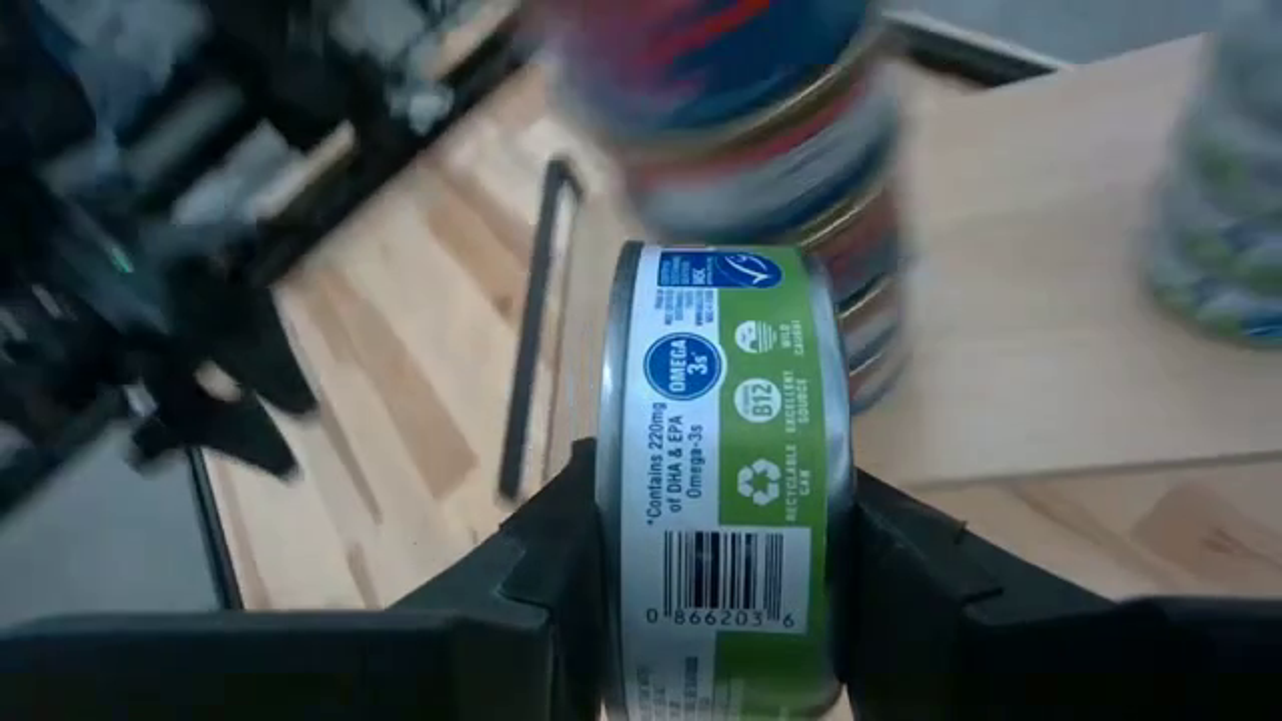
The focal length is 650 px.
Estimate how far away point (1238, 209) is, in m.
0.188
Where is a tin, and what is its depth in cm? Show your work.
Position in the image: (726, 461)
Opposite edges: (595, 481), (852, 481)
Size in pixels = 852 - 595 = 257 px
Real size: about 3.4 cm
Distance from the camera = focal length * real size / size in pixels = 650 * 3.4 / 257 = 8.6 cm
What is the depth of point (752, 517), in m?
0.083
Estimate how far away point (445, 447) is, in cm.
53.8
